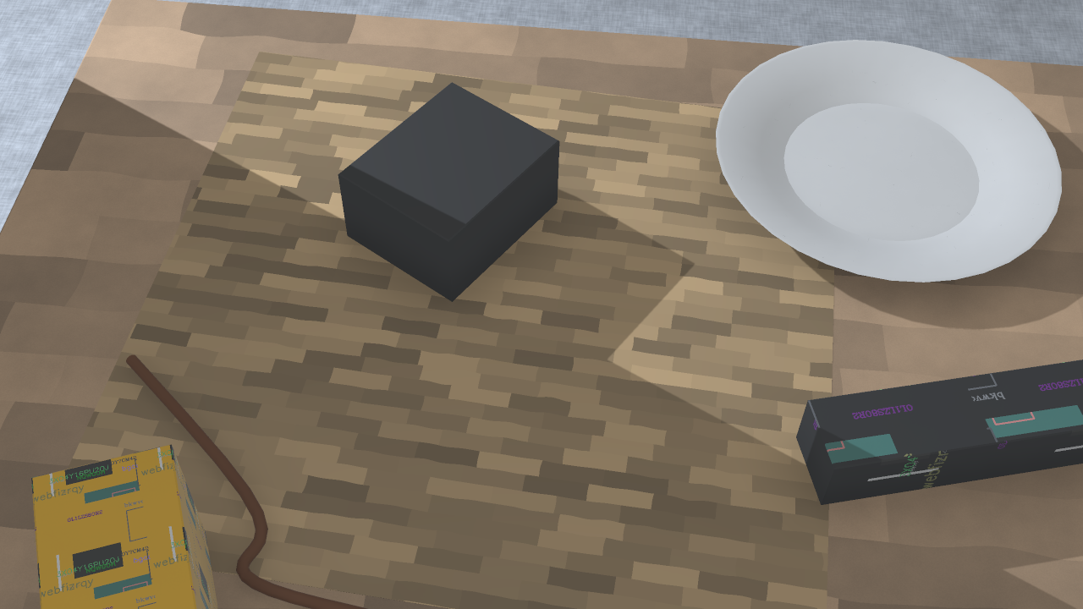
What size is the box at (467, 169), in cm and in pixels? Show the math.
Real size ≈ 12.6 cm
Endpoints: (377, 255), (520, 120)
Size in the image = sqrt((520 - 377)^2 + (255 - 120)^2) = 197 px
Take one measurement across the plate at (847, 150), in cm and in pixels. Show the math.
Real size ≈ 23.1 cm
Endpoints: (718, 118), (1059, 203)
Size in the image = sqrt((1059 - 718)^2 + (203 - 118)^2) = 351 px
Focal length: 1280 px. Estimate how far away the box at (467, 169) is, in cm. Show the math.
Depth = focal length * real size / size in the image = 1280 * 12.6 / 197 = 81.9 cm
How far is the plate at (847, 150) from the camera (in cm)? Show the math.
Depth = focal length * real size / size in the image = 1280 * 23.1 / 351 = 84.2 cm
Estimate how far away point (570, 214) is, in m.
0.854
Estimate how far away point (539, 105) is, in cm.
92.0
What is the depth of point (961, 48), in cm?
238.7
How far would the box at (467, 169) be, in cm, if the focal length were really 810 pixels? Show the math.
Depth = focal length * real size / size in the image = 810 * 12.6 / 197 = 51.8 cm
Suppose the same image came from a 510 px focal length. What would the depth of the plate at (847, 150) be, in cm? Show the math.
Depth = focal length * real size / size in the image = 510 * 23.1 / 351 = 33.6 cm
